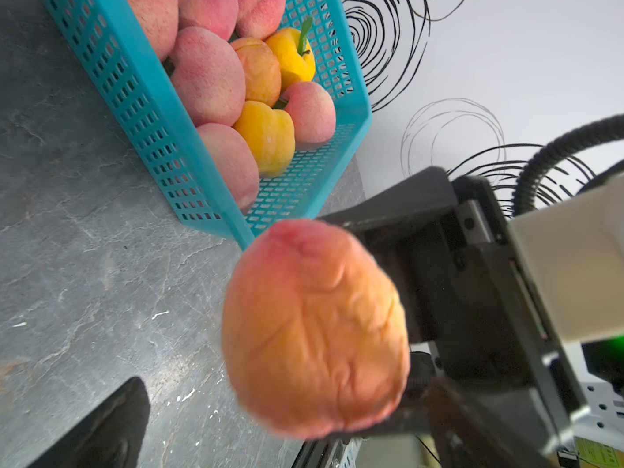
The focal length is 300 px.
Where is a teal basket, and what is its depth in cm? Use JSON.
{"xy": [125, 93], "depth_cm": 20.4}
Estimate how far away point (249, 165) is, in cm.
24.2
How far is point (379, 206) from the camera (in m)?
0.129
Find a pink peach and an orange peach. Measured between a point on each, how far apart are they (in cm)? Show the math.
Pink peach: at (208, 77), depth ≈ 23.3 cm
Orange peach: at (313, 326), depth ≈ 8.8 cm
Offset in the image plane ≈ 15.2 cm
Depth offset = 23.3 − 8.8 = 14.5 cm
Straight-line distance = √(offset in the image plane² + depth offset²) = √(15.2² + 14.5²) = 21.0 cm
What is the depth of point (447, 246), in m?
0.142
